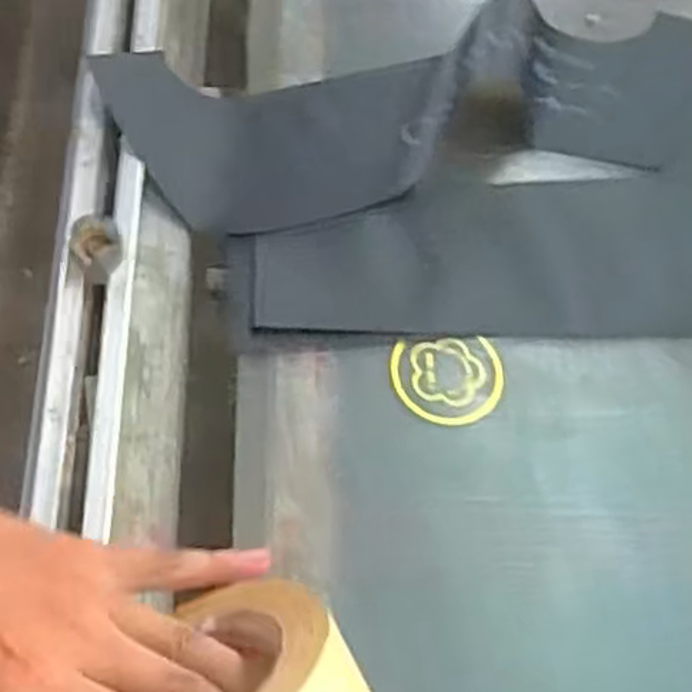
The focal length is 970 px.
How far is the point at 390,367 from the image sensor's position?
0.70m

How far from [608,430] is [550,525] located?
0.08m

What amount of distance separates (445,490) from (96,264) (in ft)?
0.95

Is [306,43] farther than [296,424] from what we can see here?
Yes

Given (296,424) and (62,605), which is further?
(296,424)

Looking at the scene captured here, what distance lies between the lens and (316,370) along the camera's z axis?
27.21 inches

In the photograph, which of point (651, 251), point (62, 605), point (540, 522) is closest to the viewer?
point (62, 605)

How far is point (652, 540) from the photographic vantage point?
66.2 centimetres

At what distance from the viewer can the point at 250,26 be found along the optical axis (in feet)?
2.81

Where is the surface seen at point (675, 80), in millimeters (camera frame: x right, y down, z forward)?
(280, -227, 821)

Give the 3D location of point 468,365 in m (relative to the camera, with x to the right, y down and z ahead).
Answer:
(0.088, 0.013, 0.703)

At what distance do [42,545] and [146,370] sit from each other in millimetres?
333

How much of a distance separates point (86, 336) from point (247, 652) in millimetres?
363

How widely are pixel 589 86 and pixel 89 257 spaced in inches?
17.05

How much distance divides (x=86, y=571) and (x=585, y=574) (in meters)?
0.39

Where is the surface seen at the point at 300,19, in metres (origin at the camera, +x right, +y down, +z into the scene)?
(-0.041, -0.290, 0.839)

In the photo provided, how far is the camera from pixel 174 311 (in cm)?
70.4

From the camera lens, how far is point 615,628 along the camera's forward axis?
649 mm

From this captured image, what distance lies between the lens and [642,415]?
2.289ft

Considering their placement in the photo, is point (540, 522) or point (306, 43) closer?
point (540, 522)

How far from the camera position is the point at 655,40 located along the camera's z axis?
84.1 centimetres

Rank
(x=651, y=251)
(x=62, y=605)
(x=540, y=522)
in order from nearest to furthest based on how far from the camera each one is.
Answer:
(x=62, y=605) → (x=540, y=522) → (x=651, y=251)

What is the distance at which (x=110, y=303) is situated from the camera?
0.67 metres
